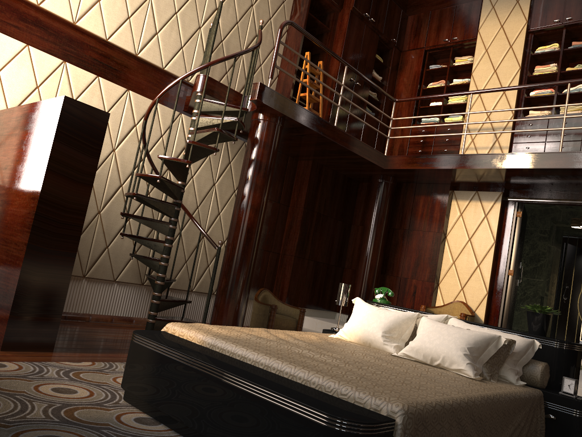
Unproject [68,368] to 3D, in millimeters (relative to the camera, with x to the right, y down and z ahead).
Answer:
(-1229, 827, 2784)

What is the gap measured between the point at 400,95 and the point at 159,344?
18.9ft

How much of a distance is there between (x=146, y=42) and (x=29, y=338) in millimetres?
2984

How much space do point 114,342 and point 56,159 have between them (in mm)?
1476

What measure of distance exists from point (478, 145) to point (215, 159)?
317 centimetres

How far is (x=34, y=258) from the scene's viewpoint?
9.86 feet

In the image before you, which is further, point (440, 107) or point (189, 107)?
point (440, 107)

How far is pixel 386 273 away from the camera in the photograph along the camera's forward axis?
6.48 meters

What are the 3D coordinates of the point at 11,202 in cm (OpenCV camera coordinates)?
(-182, -10, 328)

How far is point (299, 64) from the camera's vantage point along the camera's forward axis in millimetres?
6281

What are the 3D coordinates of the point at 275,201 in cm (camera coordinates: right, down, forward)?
(-19, -21, 621)

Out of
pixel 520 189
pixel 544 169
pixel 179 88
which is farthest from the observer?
pixel 520 189

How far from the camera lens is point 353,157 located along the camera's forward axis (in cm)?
581

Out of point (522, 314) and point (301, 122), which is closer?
point (301, 122)

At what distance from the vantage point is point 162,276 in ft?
14.5

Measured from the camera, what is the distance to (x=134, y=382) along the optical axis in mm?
2333

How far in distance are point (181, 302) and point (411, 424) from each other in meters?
3.29

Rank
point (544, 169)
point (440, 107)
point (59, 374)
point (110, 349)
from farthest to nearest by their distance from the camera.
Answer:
point (440, 107) → point (544, 169) → point (110, 349) → point (59, 374)

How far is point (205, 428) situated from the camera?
1.96 meters

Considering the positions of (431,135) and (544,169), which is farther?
(431,135)

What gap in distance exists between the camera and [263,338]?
262 cm

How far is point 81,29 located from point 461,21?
189 inches

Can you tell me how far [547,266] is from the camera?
22.5 ft
